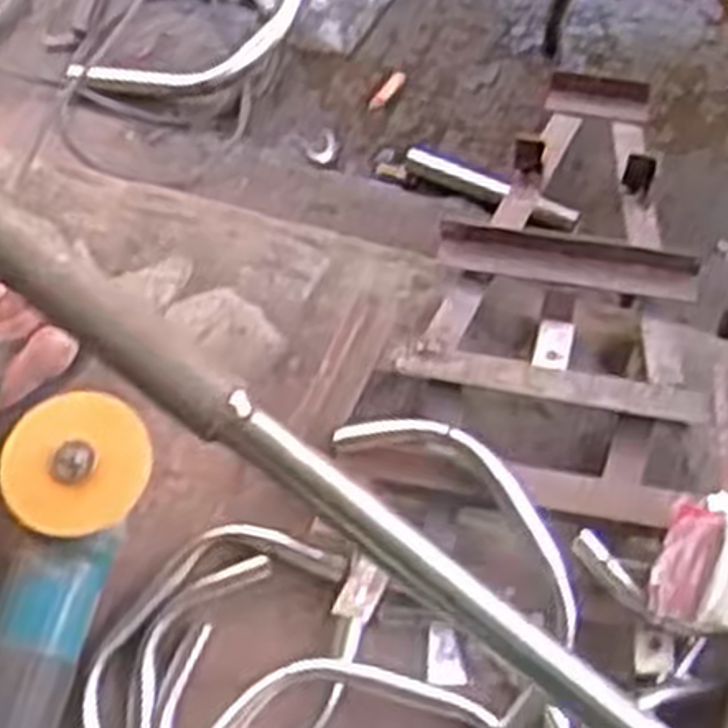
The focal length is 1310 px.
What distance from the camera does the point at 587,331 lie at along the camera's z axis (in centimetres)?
99.0

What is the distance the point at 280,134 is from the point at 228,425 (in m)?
0.866

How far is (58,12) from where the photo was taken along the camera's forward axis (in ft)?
4.097

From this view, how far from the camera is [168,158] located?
3.963 ft

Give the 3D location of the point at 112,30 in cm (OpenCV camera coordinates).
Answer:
(-23.9, -31.8, 125.8)

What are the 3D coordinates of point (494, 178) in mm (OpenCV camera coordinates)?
(116, -165, 1157)

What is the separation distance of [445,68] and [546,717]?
622mm

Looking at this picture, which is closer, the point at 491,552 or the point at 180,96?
the point at 491,552

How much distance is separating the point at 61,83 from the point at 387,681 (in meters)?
0.652

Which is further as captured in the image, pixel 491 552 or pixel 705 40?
pixel 705 40

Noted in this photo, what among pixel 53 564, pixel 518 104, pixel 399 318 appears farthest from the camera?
pixel 518 104

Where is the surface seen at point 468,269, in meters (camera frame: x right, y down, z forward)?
(0.078, -0.071, 0.974)

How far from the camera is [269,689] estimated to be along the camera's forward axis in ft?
2.926

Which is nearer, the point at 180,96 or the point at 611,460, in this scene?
the point at 611,460

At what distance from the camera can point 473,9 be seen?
4.079 ft

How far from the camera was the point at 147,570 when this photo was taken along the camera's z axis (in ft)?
3.089

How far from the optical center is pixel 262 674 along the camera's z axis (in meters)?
0.919

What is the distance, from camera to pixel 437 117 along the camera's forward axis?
3.945ft

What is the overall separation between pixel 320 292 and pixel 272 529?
0.657ft

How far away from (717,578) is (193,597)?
0.359 m

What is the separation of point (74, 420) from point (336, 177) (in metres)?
0.386

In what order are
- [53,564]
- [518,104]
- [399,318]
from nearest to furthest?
[53,564] < [399,318] < [518,104]

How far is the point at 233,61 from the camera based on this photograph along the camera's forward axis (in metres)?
1.230
